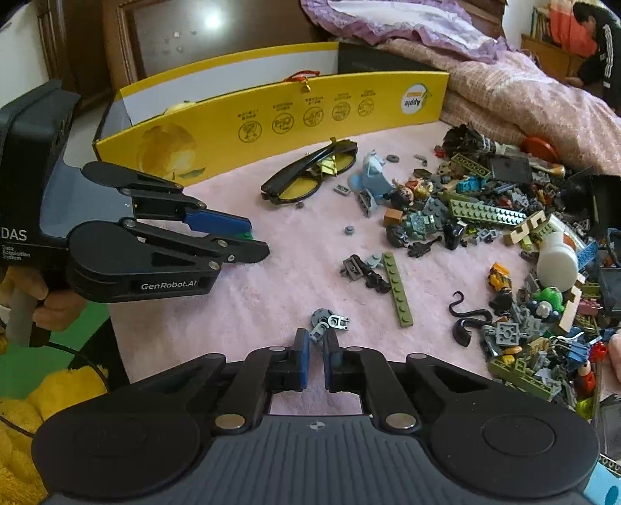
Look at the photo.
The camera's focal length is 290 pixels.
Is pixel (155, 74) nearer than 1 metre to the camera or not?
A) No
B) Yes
B

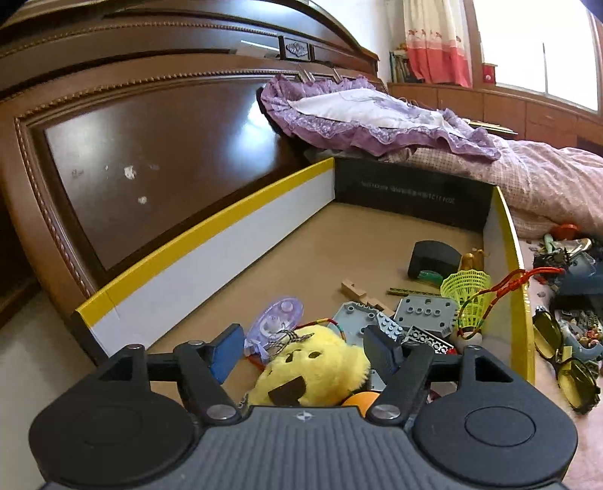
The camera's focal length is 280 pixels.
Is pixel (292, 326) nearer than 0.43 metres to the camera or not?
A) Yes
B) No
A

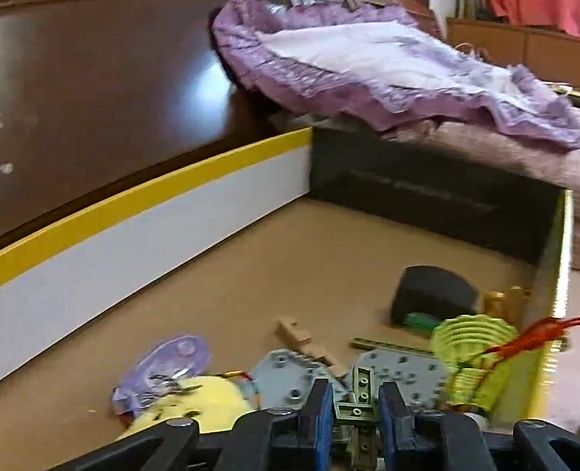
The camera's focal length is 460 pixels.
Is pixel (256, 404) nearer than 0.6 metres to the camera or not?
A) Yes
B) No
A

